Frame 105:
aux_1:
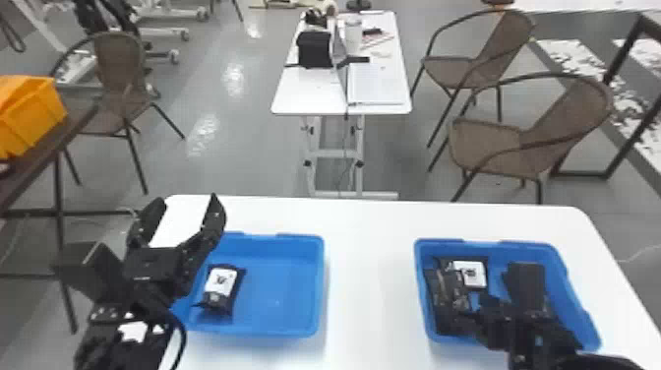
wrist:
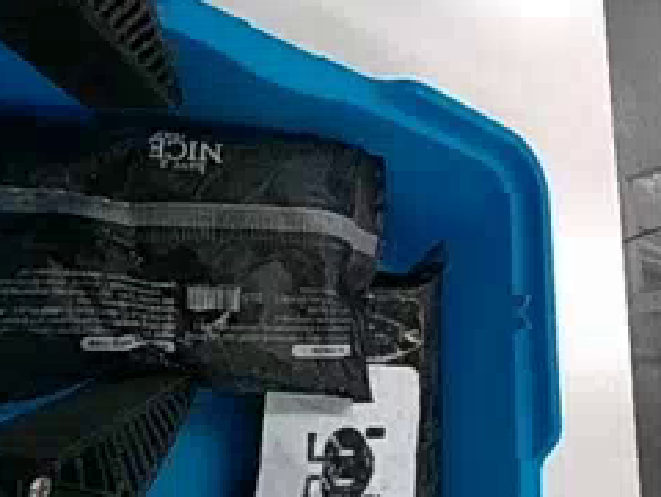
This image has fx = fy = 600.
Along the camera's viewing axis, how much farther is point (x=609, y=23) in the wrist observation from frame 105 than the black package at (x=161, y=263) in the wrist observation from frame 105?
1839 millimetres

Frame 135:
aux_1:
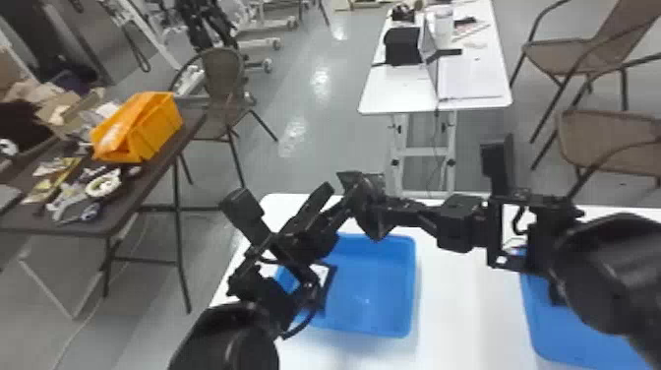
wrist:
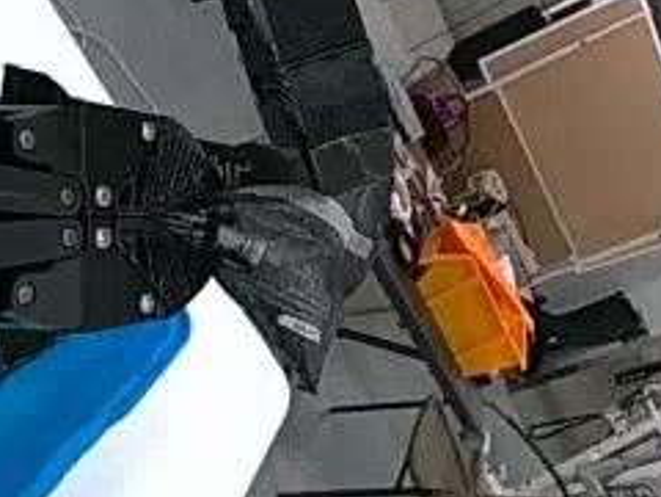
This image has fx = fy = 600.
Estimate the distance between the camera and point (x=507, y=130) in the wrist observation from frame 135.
3367 millimetres

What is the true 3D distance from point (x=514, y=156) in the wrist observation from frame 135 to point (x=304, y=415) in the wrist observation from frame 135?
2037 millimetres

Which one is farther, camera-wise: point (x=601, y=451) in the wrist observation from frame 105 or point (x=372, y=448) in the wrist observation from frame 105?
point (x=601, y=451) in the wrist observation from frame 105

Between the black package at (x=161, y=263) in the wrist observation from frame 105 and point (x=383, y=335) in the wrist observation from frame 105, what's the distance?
85 millimetres

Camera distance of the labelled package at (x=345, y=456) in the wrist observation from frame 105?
209 millimetres

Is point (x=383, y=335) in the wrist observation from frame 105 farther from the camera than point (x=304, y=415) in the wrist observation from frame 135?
no

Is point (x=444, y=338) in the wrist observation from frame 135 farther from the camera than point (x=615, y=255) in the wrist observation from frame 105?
yes

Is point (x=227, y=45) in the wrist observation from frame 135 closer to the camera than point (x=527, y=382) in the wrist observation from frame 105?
no

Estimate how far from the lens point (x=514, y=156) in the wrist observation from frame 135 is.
3408 millimetres

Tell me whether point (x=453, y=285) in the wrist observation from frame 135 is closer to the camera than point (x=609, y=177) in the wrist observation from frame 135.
yes

